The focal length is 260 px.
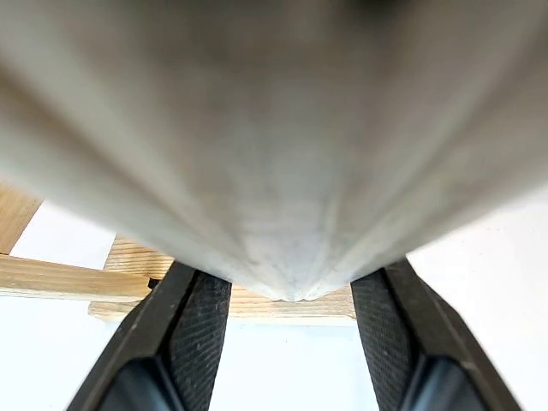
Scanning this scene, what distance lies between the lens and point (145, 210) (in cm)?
6.0

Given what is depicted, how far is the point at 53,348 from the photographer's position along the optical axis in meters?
0.231

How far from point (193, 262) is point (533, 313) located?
237mm

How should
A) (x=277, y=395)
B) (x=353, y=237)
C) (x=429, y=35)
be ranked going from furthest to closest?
1. (x=277, y=395)
2. (x=353, y=237)
3. (x=429, y=35)

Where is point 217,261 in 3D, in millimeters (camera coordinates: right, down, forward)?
(-18, 11, 71)

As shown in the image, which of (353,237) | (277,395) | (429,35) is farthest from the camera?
(277,395)

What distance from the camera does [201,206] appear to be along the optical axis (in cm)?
5.9

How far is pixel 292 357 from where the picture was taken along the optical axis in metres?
0.194

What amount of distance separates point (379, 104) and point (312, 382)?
192 millimetres

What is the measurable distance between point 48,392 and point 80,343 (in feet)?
0.140

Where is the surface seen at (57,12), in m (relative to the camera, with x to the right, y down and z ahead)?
(-0.038, -0.036, 0.043)

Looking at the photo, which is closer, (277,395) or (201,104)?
(201,104)

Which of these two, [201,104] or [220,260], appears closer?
[201,104]

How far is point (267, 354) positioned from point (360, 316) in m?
0.138

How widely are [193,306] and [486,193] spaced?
7.2 centimetres

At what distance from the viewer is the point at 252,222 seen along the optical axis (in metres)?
0.061

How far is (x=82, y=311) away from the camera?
0.794ft

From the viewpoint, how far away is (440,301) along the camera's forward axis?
0.202 feet

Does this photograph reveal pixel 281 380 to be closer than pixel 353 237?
No

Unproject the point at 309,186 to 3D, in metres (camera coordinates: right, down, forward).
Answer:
(0.006, -0.008, 0.054)

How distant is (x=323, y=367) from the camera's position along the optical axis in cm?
18.8

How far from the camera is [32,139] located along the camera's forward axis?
5.1 centimetres

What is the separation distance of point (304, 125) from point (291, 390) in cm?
19.2
